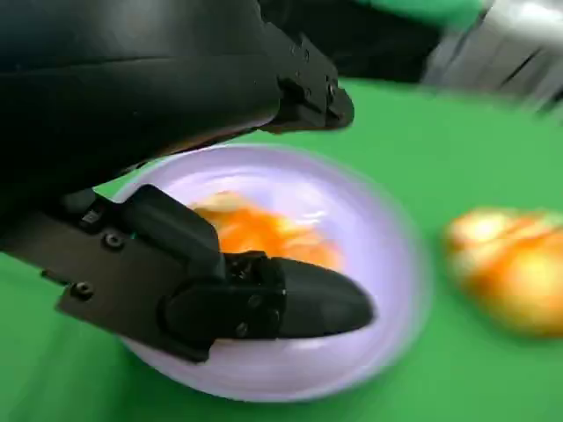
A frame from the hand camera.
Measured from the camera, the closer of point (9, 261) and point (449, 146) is point (9, 261).
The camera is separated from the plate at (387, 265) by 22.6cm.
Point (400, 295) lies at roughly 20.7cm from the camera.
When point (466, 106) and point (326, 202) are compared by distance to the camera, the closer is point (326, 202).
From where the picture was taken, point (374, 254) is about 23.5cm away.
